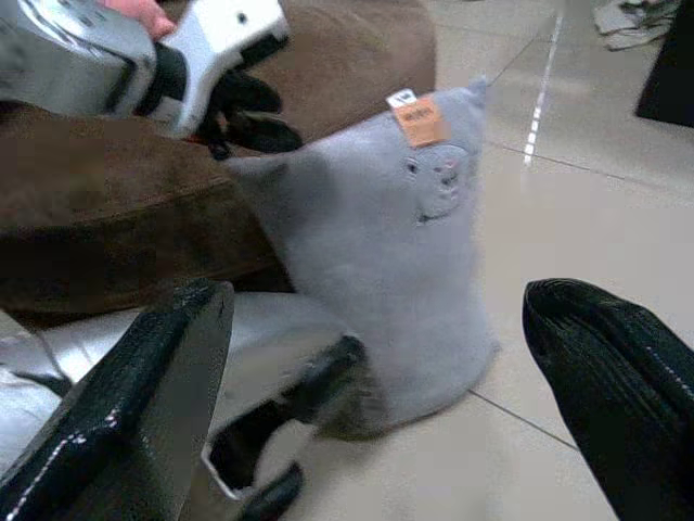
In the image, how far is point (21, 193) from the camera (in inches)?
15.27

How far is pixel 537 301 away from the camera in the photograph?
0.095 meters

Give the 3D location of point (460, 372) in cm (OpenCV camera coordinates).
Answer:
(14.6, 14.6, 56.3)

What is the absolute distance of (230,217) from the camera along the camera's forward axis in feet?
1.469

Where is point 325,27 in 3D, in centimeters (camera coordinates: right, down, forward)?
(-2.4, -27.7, 53.1)

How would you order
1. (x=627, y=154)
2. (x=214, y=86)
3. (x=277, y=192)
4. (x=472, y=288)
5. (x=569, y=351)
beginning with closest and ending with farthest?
(x=569, y=351) < (x=214, y=86) < (x=277, y=192) < (x=472, y=288) < (x=627, y=154)

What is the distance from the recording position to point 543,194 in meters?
0.817

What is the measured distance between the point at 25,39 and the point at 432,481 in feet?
1.853

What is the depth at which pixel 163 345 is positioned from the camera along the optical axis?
0.228 ft

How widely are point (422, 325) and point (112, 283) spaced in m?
0.340

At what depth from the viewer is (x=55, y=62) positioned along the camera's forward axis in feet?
0.724

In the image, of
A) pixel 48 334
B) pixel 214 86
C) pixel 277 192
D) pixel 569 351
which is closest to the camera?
pixel 569 351

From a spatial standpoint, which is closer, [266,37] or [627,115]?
[266,37]

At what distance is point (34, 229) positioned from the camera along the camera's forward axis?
15.89 inches

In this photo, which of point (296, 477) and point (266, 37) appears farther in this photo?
point (296, 477)

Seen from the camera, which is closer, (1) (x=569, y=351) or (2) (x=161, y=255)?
(1) (x=569, y=351)

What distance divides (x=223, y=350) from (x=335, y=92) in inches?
16.53

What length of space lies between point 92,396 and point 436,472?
1.855 feet

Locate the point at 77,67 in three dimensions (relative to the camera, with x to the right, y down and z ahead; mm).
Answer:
(-137, -97, 226)

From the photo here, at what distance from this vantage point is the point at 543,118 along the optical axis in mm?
949

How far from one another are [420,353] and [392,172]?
0.735ft

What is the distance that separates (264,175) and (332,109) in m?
0.122

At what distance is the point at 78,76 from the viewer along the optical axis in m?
0.230
